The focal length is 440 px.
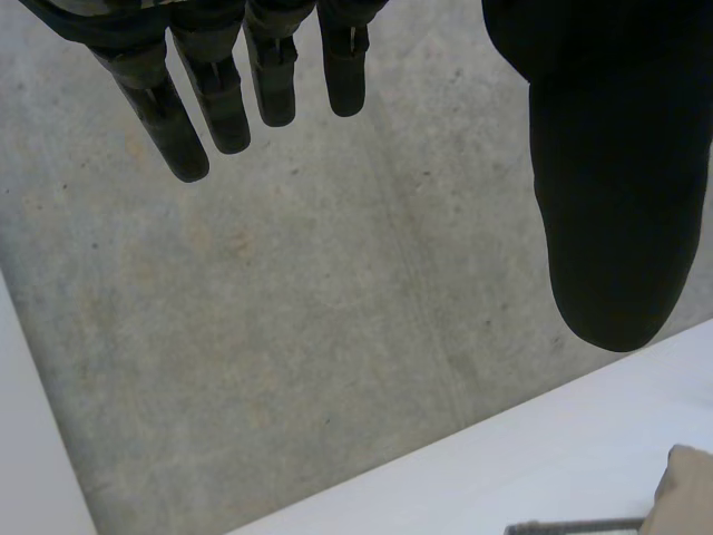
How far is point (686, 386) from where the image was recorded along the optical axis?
0.63m

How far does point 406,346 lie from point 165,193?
1.453ft

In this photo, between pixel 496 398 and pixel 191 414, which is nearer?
pixel 191 414

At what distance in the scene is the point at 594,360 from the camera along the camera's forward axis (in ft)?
2.58

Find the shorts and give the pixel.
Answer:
(687, 490)

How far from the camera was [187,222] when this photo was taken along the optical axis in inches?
25.83

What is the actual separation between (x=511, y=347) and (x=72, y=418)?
69.3 centimetres

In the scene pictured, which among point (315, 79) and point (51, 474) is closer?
point (51, 474)

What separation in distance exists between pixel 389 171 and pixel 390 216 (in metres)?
0.07

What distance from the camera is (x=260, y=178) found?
26.68 inches

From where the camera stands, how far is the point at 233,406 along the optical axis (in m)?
0.66

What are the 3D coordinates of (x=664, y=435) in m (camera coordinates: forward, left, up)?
(0.539, -0.382, -0.204)

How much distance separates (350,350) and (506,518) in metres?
0.32

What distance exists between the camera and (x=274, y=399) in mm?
676

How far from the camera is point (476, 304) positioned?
745 mm

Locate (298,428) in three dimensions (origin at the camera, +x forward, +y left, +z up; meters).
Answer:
(0.681, 0.093, -0.246)

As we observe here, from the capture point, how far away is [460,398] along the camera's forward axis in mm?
736
